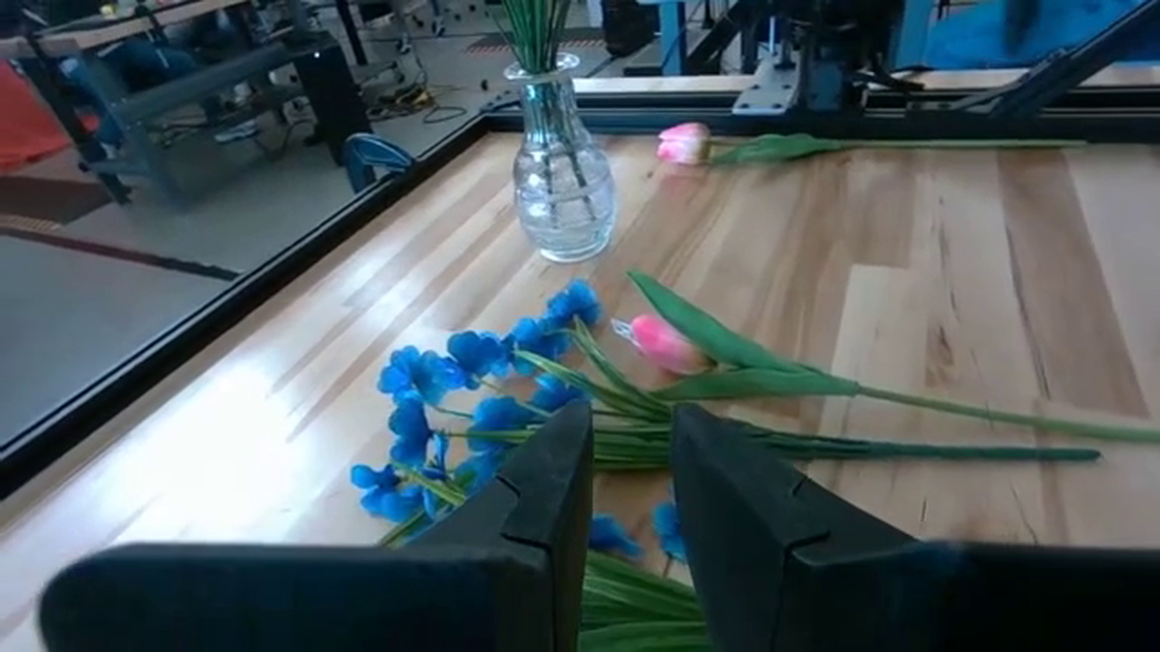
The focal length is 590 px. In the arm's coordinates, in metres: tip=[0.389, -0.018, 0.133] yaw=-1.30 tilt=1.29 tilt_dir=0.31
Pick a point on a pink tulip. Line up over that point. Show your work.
Pink tulip: at (662, 341)
Spot straight below the gripper: below the picture
Gap right in the picture ≈ 0.014 m
Gap up in the picture ≈ 0.169 m
Picture right, in the arm's axes = (cos(yaw), sin(yaw)) = (cos(-1.30), sin(-1.30)) = (0.267, -0.964)
Picture up, in the arm's axes = (-sin(yaw), cos(yaw)) = (0.964, 0.267)
Move = gap right * picture right + gap up * picture up = 0.014 * (0.267, -0.964) + 0.169 * (0.964, 0.267) = (0.167, 0.032) m
New position = tip + move = (0.389, -0.018) + (0.167, 0.032) = (0.556, 0.014) m
Length of the move = sqrt(0.167^2 + 0.032^2) = 0.170 m
Lined up before the move (within 0.02 m)? 0.170 >= 0.02, so no
